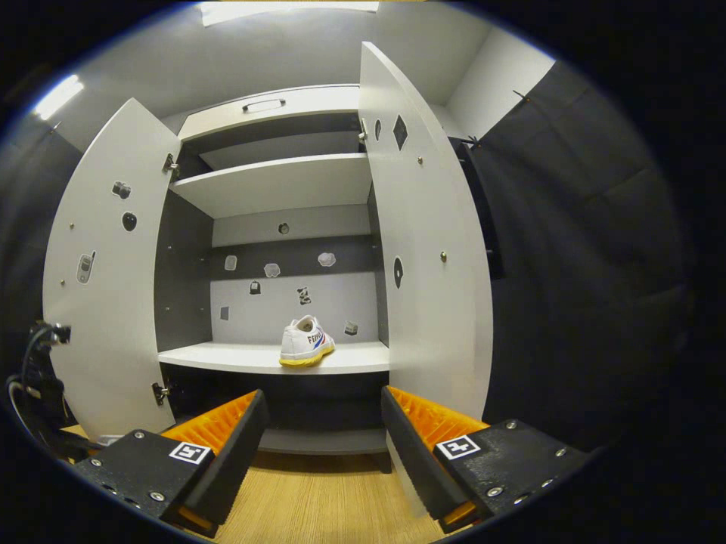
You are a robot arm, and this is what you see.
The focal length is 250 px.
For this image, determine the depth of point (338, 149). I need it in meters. About 0.648 meters
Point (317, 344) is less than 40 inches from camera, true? Yes
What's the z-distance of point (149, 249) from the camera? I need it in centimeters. About 35.3 centimeters
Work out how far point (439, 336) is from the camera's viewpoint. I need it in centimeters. About 18.8 centimeters
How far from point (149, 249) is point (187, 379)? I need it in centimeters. About 38.7 centimeters
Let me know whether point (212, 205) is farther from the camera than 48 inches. No
